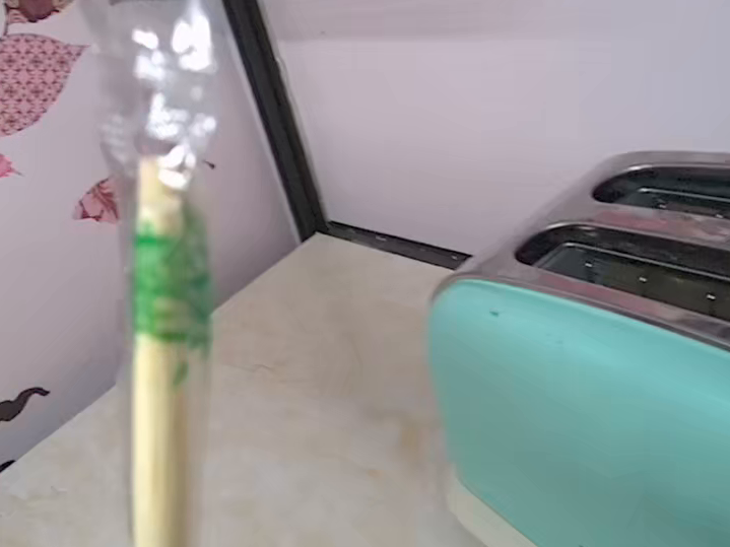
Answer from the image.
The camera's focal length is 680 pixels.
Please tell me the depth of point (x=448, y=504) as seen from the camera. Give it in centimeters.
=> 49.6 cm
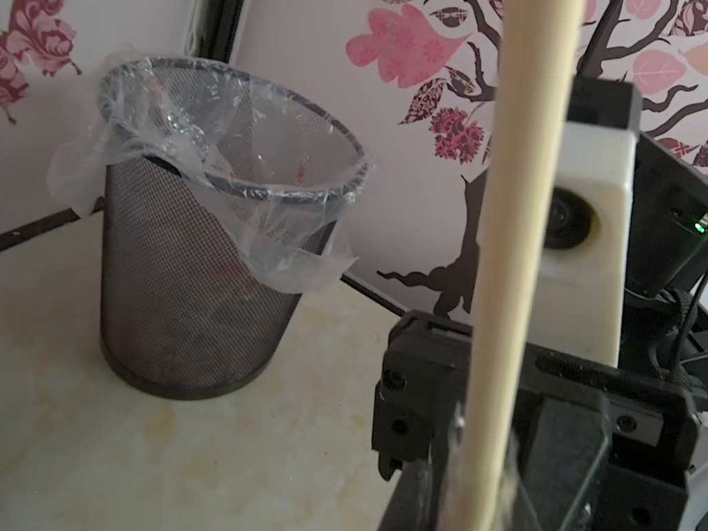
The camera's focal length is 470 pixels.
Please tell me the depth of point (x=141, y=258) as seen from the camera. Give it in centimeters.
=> 45.7 cm
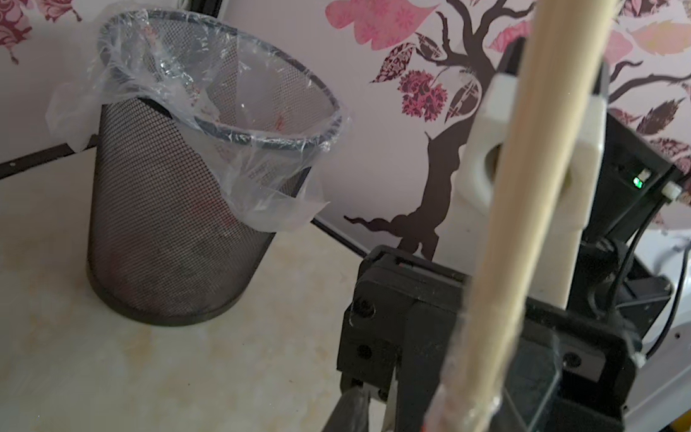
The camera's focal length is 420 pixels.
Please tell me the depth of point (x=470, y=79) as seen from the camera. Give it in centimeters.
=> 65.7 cm
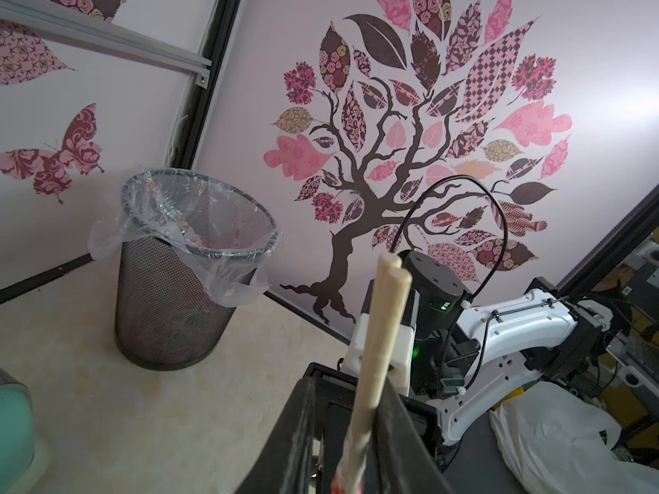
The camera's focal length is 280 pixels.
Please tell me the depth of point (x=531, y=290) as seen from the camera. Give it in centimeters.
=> 39.9 cm
